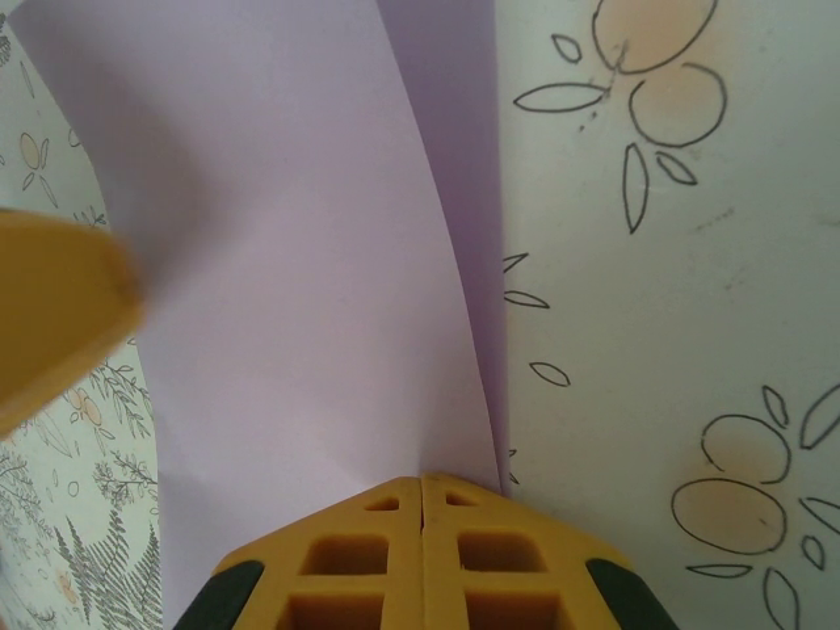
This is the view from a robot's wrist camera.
You point straight at the paper at pixel (246,130) after moving 3.1 cm left and 6.1 cm up.
In the pointing direction, the distance still to close between the jaws and the paper at pixel (246,130) is 2.6 cm.
